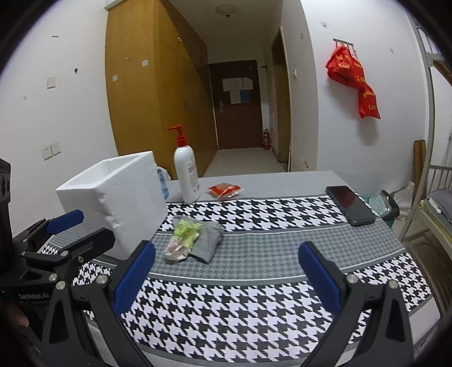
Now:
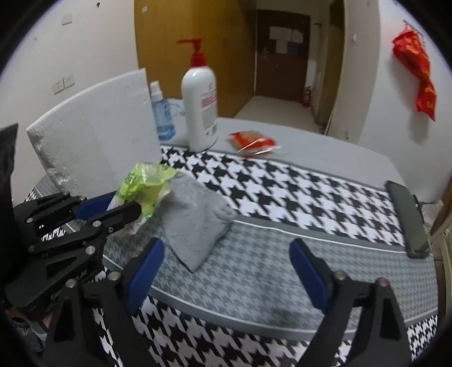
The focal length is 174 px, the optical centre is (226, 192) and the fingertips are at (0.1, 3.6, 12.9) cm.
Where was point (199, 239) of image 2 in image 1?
[207, 243]
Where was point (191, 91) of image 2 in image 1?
[181, 163]
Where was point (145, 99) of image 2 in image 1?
[155, 172]
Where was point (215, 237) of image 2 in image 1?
[216, 241]
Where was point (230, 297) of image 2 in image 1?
[233, 270]
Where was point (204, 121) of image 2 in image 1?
[191, 182]
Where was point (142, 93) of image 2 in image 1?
[153, 168]
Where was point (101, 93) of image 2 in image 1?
[132, 169]
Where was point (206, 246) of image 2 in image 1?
[212, 246]
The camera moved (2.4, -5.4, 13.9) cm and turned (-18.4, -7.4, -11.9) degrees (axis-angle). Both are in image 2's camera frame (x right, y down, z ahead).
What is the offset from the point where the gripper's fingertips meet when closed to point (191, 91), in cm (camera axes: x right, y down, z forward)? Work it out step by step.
Match in image 1: (181, 163)
Lens distortion: too large to triangulate
Estimated depth: about 22.2 cm
Right of the camera: about -5.2 cm
Down from the camera: about -15.0 cm
From the fingertips = (right, down, depth) - fingertips = (-5.2, -15.0, 22.2) - (0.1, 3.6, 12.9) = (-5.3, -18.6, 9.3) cm
If I closed now, would that point be between the fingertips? no
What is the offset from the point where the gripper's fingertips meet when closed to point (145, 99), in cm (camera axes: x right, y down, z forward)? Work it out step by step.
Match in image 1: (155, 172)
Lens distortion: too large to triangulate
Estimated depth: about 19.4 cm
Right of the camera: about -11.0 cm
Down from the camera: about -12.7 cm
From the fingertips = (right, down, depth) - fingertips = (-11.0, -12.7, 19.4) - (0.1, 3.6, 12.9) = (-11.1, -16.3, 6.5) cm
If I closed now, would that point be between the fingertips? no
